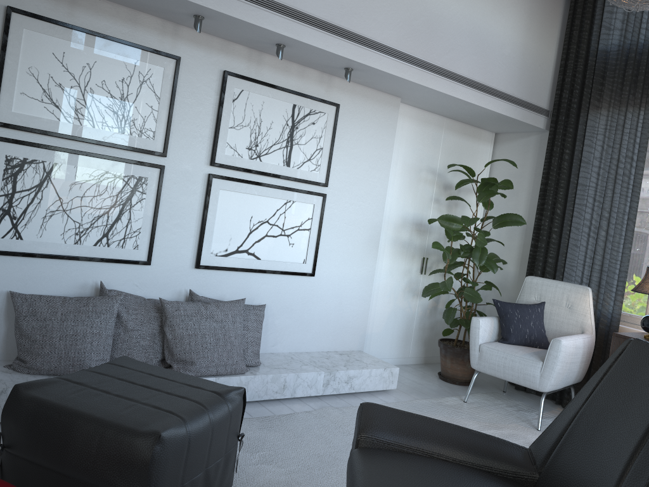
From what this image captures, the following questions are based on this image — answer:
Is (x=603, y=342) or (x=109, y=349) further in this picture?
(x=603, y=342)

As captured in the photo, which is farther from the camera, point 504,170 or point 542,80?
point 504,170

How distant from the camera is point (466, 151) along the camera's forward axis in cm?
439

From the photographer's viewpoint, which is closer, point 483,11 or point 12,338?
point 12,338

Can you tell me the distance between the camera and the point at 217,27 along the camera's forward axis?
2851 millimetres

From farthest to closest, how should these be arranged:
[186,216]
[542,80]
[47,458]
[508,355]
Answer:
[542,80] > [508,355] > [186,216] > [47,458]

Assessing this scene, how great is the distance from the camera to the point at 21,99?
2.50 m

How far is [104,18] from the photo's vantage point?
268 cm

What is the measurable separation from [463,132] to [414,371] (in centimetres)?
185

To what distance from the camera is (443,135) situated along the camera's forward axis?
13.9ft

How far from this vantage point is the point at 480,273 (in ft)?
13.5

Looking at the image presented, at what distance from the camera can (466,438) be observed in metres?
1.71

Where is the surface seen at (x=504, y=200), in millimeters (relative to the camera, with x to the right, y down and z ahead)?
(1424, -165, 4434)

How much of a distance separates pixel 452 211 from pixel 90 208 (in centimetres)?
269

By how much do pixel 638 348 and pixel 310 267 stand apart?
2.20 metres

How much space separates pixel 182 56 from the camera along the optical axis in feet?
9.59

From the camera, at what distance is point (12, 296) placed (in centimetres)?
253

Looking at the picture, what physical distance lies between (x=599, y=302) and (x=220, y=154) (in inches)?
101

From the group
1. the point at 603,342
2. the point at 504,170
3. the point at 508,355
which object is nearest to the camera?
the point at 508,355

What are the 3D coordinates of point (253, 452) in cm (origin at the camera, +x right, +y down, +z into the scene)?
(-30, 97, 234)

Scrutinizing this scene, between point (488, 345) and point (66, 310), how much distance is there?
2385 mm

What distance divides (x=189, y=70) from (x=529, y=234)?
273 cm

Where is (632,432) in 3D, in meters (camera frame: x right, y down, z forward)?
(0.72, 0.49, 1.32)
